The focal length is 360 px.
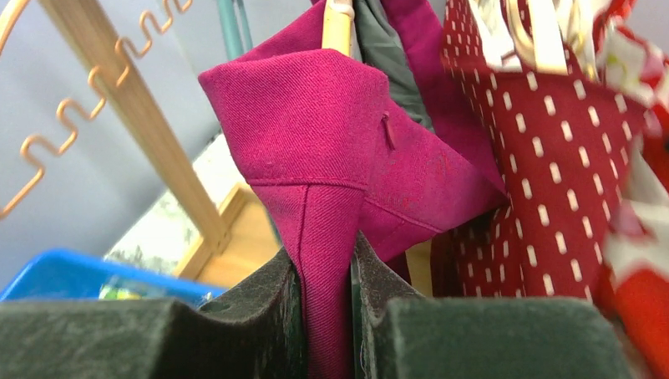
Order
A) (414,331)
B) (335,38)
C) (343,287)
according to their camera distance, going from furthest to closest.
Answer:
(335,38) > (343,287) > (414,331)

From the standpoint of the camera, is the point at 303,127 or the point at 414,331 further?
the point at 303,127

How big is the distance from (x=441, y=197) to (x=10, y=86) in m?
0.673

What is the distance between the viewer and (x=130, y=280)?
0.555 m

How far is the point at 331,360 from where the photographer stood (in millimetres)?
99

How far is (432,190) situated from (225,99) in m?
0.097

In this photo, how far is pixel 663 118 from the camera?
17.7cm

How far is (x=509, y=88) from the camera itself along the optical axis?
0.156 metres

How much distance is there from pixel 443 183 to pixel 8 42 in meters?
0.670

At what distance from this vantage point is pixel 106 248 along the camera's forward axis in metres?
0.771

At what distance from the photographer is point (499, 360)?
30 millimetres

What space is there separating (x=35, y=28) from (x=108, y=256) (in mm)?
413

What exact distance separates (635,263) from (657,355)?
0.038m

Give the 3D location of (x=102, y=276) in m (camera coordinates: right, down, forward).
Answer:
(-0.370, 0.139, 0.582)

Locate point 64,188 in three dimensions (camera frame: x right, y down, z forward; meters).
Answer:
(-0.486, -0.002, 0.659)

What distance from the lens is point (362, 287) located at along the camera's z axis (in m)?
0.085

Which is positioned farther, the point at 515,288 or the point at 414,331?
the point at 515,288

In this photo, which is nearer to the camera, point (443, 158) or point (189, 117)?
point (443, 158)

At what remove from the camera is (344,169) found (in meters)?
0.102

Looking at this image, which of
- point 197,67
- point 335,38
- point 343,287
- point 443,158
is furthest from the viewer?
point 197,67

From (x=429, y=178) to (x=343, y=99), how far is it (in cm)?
7.3

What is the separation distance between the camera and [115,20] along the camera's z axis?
0.652m

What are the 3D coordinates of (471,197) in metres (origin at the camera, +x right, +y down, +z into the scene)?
(0.072, 0.004, 0.188)
